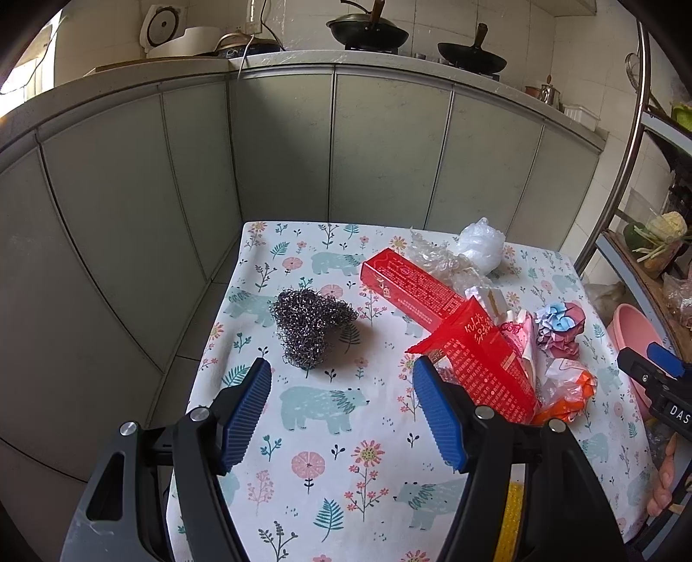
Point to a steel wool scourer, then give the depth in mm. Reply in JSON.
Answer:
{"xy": [309, 322], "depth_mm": 194}

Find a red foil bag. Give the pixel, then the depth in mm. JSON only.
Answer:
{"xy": [485, 368], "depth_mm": 154}

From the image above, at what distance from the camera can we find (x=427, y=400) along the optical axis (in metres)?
0.098

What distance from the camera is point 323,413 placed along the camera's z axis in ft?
0.603

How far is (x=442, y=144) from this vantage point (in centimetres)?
79.1

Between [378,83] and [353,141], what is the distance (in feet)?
0.768

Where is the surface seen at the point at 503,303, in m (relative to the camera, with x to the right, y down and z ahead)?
(0.161, 0.010, 0.235)

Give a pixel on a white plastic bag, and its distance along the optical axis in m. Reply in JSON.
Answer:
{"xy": [482, 249], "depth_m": 0.276}

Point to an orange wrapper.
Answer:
[571, 389]

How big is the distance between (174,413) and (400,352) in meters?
0.661

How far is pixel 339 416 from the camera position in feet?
0.600

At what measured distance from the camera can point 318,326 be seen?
7.56 inches

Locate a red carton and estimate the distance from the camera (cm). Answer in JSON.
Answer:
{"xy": [411, 288], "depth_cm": 24.6}

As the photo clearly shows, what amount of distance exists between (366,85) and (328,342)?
84.6cm

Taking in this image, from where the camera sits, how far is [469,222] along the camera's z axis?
1009mm

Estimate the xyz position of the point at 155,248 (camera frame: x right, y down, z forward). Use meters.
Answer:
(-0.470, -0.113, 0.539)

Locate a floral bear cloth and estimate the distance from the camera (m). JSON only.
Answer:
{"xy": [329, 454], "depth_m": 0.162}

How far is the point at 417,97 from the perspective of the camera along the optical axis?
26.78 inches

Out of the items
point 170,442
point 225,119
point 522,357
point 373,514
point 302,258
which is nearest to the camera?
point 170,442

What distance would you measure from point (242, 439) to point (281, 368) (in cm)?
13.3

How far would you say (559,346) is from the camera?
198 millimetres

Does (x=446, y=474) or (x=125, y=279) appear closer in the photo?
(x=446, y=474)

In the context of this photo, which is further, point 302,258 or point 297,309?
point 302,258
